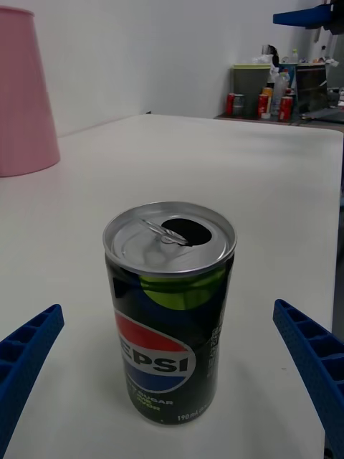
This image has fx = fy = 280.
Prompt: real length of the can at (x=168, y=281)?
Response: Somewhere around 11.1 centimetres.

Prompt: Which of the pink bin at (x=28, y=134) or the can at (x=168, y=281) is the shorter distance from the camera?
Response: the can

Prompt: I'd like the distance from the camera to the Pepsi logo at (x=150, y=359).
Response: About 11.7 centimetres from the camera.

